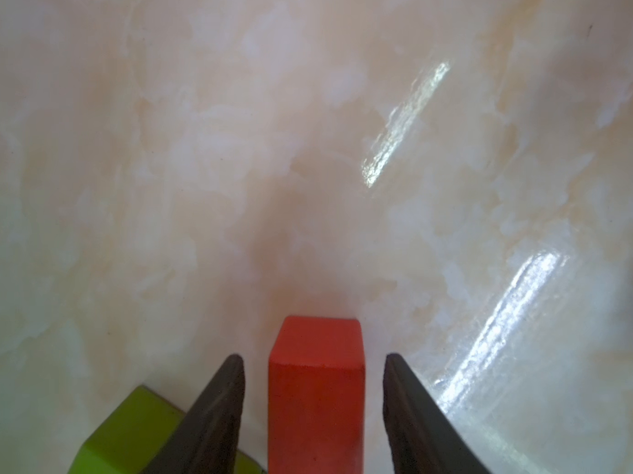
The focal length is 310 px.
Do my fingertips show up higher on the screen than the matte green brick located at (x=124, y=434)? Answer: yes
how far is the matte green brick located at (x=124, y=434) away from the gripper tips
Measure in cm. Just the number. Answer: 7.3
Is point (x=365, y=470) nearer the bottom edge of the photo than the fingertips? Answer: yes
